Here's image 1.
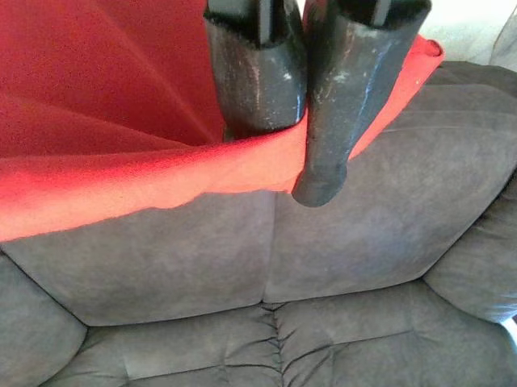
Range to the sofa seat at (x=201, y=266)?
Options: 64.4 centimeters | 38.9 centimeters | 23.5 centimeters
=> 64.4 centimeters
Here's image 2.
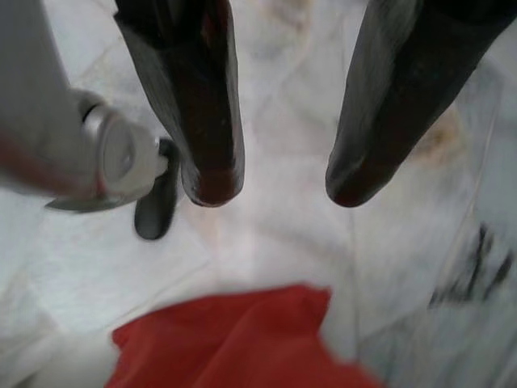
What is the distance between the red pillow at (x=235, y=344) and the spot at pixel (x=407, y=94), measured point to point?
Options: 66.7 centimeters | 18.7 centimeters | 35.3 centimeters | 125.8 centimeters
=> 35.3 centimeters
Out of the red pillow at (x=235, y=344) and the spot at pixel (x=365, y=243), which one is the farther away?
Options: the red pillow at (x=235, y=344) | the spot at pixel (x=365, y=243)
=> the spot at pixel (x=365, y=243)
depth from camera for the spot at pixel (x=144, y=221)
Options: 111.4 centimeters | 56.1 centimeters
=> 56.1 centimeters
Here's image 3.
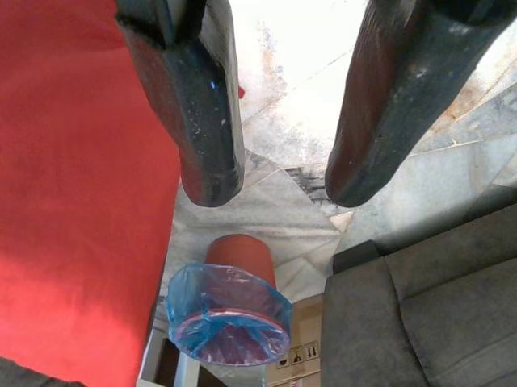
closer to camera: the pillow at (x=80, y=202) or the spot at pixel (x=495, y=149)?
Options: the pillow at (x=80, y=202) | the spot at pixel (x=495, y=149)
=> the pillow at (x=80, y=202)
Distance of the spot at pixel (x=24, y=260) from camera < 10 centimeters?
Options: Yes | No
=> No
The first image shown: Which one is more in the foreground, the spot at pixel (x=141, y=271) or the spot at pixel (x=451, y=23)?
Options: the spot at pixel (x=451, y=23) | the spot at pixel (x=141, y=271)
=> the spot at pixel (x=141, y=271)
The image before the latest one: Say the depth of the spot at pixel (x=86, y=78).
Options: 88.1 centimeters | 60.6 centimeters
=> 60.6 centimeters
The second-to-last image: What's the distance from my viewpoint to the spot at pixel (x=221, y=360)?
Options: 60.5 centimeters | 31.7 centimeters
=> 31.7 centimeters
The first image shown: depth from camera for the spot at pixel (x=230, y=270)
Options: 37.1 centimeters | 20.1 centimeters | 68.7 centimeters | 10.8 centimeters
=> 68.7 centimeters
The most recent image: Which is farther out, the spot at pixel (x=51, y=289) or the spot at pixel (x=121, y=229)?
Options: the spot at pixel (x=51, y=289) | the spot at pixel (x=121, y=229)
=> the spot at pixel (x=121, y=229)
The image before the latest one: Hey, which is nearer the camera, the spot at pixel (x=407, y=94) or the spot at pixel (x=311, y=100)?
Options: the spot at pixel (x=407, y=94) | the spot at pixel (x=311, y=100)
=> the spot at pixel (x=407, y=94)
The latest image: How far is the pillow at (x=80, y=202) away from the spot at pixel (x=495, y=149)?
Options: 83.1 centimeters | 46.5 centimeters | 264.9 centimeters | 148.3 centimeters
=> 83.1 centimeters
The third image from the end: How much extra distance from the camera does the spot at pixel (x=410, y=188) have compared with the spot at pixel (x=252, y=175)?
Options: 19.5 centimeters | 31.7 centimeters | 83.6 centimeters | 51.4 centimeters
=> 51.4 centimeters
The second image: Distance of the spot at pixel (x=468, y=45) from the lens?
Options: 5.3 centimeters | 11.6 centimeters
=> 5.3 centimeters
